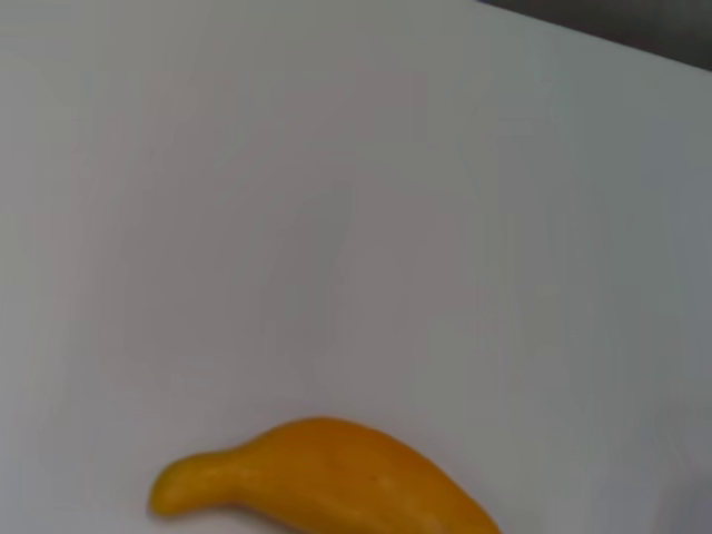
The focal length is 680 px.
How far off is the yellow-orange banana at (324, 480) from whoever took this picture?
0.202 m

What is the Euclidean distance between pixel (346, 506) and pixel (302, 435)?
0.025 m

